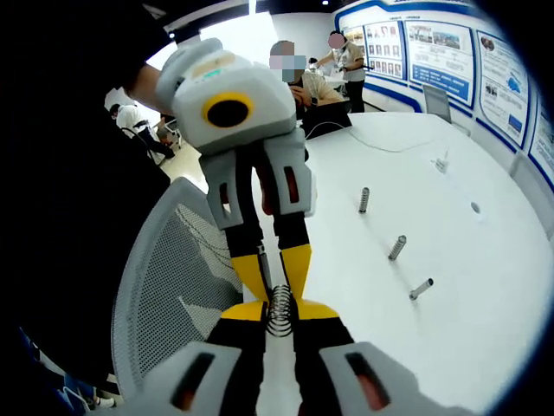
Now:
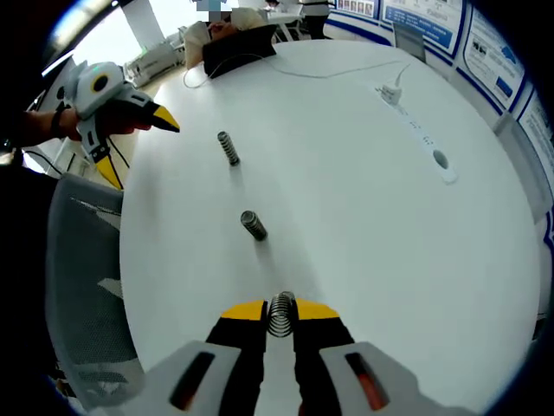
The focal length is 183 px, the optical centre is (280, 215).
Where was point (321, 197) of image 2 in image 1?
[419, 236]
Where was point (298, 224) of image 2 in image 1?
[411, 252]
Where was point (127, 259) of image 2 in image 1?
hidden
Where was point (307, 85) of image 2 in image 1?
[388, 158]
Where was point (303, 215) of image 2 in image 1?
[412, 246]
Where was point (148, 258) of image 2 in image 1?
hidden
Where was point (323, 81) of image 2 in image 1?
[397, 156]
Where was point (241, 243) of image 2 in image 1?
[381, 265]
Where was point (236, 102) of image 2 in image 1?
[342, 166]
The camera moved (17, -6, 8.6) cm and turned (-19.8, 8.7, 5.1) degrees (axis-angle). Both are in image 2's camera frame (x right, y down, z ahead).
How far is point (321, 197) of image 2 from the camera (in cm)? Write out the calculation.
In image 1: (419, 236)
Lens distortion: too large to triangulate
Estimated depth ~ 21.7 cm
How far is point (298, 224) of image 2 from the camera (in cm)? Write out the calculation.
In image 1: (411, 252)
Lens distortion: too large to triangulate
Estimated depth ~ 20.7 cm
